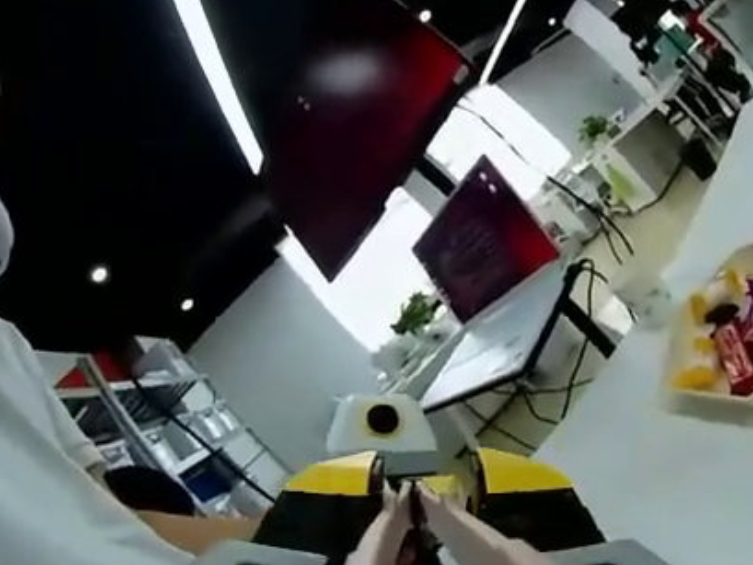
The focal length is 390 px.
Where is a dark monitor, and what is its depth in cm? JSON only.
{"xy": [485, 240], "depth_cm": 75.2}
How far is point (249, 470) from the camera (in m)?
2.60
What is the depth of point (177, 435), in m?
1.77
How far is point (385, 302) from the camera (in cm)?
448.3
